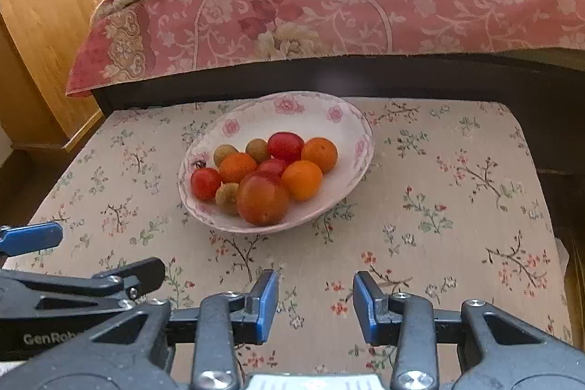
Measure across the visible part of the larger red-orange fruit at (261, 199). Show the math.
Actual size: about 4.1 cm
Endpoints: (236, 199), (289, 199)
Apparent size = 289 - 236 = 53 px
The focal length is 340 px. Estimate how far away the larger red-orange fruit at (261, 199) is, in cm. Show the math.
Distance from the camera = focal length * actual size / apparent size = 340 * 4.1 / 53 = 26.3 cm
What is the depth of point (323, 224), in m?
0.281
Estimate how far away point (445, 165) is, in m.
0.294
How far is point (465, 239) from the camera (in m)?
0.243
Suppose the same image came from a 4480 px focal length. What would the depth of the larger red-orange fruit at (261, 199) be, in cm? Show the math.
Distance from the camera = focal length * actual size / apparent size = 4480 * 4.1 / 53 = 346.6 cm
